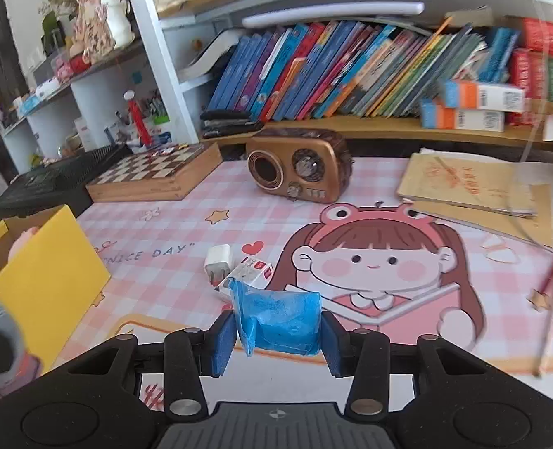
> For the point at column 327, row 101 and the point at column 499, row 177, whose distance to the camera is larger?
the point at column 327, row 101
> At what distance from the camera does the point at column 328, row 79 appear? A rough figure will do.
0.52 meters
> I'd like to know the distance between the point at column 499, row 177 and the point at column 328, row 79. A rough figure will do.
0.34 meters
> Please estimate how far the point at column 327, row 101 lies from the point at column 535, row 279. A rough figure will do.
0.46 meters
